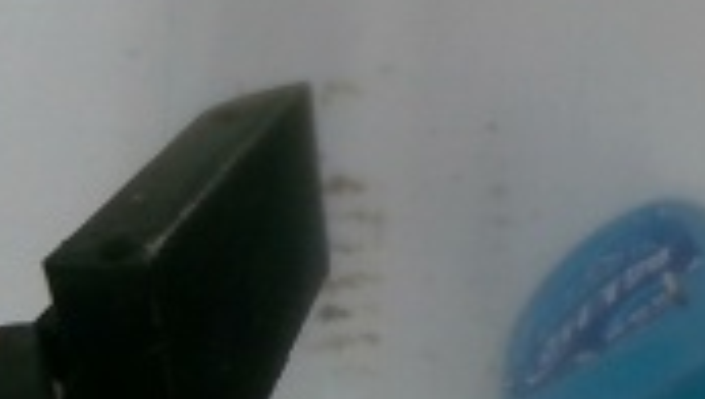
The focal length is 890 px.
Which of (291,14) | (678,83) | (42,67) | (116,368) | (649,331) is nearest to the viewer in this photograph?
(116,368)

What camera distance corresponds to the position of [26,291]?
34.6cm

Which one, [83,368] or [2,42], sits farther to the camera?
[2,42]

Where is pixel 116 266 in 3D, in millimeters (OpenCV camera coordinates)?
(-18, 5, 75)

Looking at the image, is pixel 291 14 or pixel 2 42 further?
pixel 2 42

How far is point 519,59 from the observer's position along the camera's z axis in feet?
0.971

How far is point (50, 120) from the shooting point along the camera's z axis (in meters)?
0.334

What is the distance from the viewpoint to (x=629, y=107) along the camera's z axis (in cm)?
29.1

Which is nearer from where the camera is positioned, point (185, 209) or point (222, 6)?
point (185, 209)

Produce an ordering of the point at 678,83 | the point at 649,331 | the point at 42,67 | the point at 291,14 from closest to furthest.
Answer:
the point at 649,331, the point at 678,83, the point at 291,14, the point at 42,67

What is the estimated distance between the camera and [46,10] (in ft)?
1.076

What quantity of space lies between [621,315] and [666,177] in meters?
0.101

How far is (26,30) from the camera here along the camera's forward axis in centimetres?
33.1

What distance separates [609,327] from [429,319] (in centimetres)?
11.6

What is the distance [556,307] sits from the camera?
0.264 meters

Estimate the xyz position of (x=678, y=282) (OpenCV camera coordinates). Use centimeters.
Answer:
(7.6, 2.0, 20.1)

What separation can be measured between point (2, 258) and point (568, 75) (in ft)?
0.682

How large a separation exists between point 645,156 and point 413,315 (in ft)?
0.323

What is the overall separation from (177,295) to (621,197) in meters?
0.242

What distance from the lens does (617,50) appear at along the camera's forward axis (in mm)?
288

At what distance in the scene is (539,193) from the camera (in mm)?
302

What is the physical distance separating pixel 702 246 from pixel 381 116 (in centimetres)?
12.5

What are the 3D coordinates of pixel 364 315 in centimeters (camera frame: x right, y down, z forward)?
(0.6, 4.0, 32.2)
